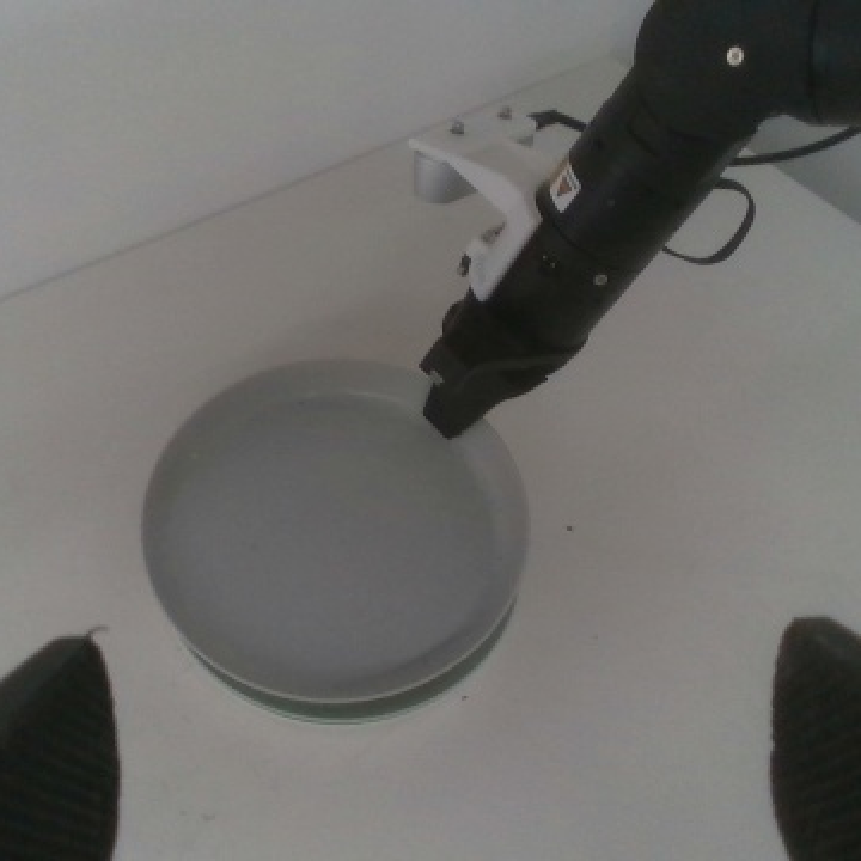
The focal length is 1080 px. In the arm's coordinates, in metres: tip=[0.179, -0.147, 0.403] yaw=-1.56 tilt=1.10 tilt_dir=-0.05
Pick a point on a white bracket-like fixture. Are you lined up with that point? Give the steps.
White bracket-like fixture: pixel (477, 166)
Going straight down, the gripper lands: below the image
Error right in the image ≈ 0.046 m
Error up in the image ≈ 0.335 m
Image right, in the arm's axes = (cos(yaw), sin(yaw)) = (cos(-1.56), sin(-1.56)) = (0.011, -1.000)
Image up, in the arm's axes = (-sin(yaw), cos(yaw)) = (1.000, 0.011)
Move = error right × image right + error up × image up = 0.046 × (0.011, -1.000) + 0.335 × (1.000, 0.011) = (0.336, -0.042) m
Target = tip + move = (0.179, -0.147) + (0.336, -0.042) = (0.515, -0.189) m
Distance to move = √(0.336² + (-0.042)²) = 0.339 m
Lined up (within 0.02 m)? 0.339 ≥ 0.02, so no
